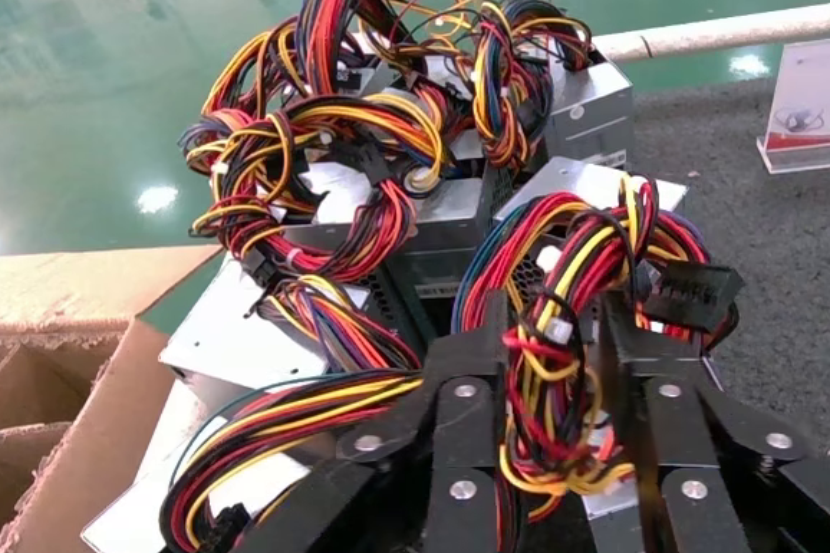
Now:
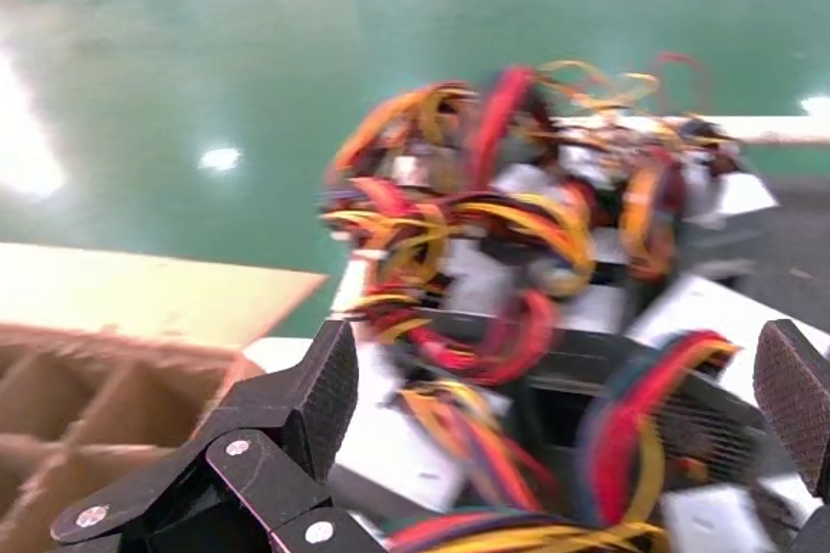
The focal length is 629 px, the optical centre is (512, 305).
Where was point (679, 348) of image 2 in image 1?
[531, 214]
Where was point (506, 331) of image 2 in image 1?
[362, 227]
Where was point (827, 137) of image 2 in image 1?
[700, 39]
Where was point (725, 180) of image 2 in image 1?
[587, 73]
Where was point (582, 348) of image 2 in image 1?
[457, 242]
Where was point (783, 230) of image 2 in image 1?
[675, 137]
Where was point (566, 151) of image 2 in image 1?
[426, 64]
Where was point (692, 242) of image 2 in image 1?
[564, 136]
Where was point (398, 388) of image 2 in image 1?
[262, 297]
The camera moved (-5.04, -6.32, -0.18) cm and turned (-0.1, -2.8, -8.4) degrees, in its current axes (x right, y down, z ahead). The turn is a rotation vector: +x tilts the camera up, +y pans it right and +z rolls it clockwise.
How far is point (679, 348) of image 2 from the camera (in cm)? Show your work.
Same point in image 1: (531, 214)
Lens distortion: small
Without the rotation = (531, 214) rotated by (0.1, 2.8, 8.4) degrees = (575, 219)
Shift in y = 219 - 348 = -129 px
Pixels from centre = 219 - 305 = -86 px
Depth = (focal length × move down - pixels from centre × move ahead) / shift = (629 × (-6.32) - (-86) × (-0.18)) / (-129) = (-3975.28 - 15.48) / (-129) = -3990.76 / (-129) = 30.9 cm
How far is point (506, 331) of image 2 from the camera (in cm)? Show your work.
Same point in image 1: (362, 227)
Lens distortion: small
Without the rotation = (362, 227) rotated by (0.1, 2.8, 8.4) degrees = (407, 208)
Shift in y = 208 - 331 = -123 px
Pixels from centre = 208 - 305 = -97 px
Depth = (focal length × move down - pixels from centre × move ahead) / shift = (629 × (-6.32) - (-97) × (-0.18)) / (-123) = (-3975.28 - 17.46) / (-123) = -3992.74 / (-123) = 32.5 cm
